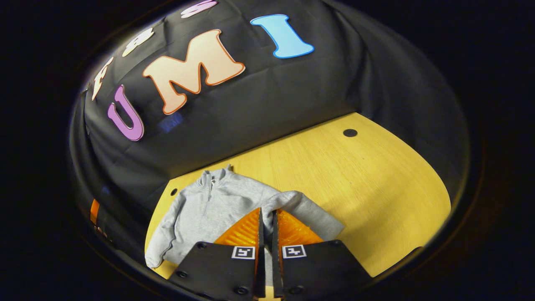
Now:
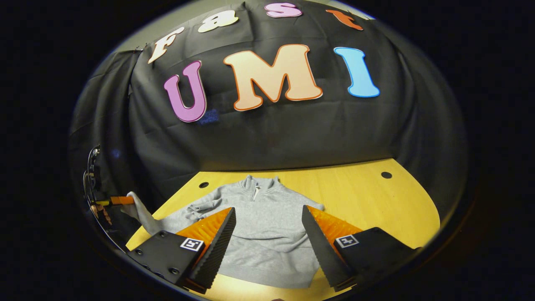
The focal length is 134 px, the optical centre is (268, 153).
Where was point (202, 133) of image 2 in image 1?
[153, 146]
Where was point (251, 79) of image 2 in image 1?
[170, 81]
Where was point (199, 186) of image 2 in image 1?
[171, 194]
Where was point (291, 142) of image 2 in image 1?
[230, 126]
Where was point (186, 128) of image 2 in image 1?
[138, 146]
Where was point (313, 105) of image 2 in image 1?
[238, 81]
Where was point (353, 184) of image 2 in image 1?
[309, 153]
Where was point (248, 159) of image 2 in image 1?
[200, 155]
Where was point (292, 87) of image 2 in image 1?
[210, 73]
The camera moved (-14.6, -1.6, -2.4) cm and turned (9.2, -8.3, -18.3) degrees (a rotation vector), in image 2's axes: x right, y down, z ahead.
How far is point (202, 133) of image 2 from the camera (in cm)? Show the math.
In image 1: (153, 146)
Lens distortion: too large to triangulate
Estimated depth ≈ 60.7 cm
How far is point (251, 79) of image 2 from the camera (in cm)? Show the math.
In image 1: (170, 81)
Lens distortion: too large to triangulate
Estimated depth ≈ 46.6 cm
